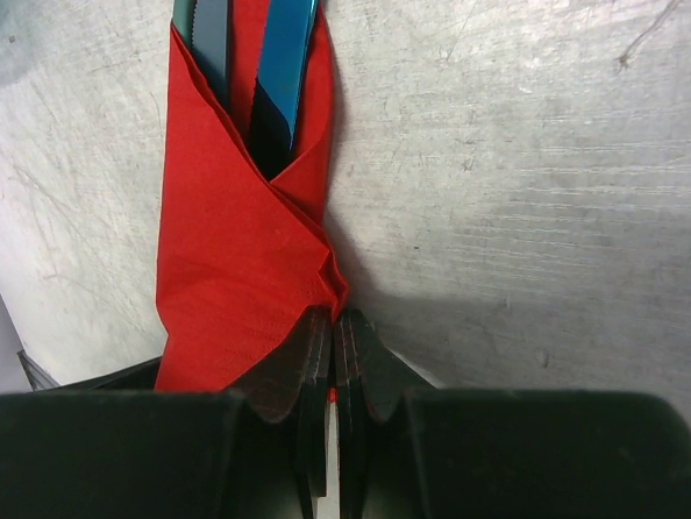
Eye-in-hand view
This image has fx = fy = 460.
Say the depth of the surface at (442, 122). approximately 0.109 m
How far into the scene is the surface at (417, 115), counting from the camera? approximately 0.113 m
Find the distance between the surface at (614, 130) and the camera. approximately 0.087 m
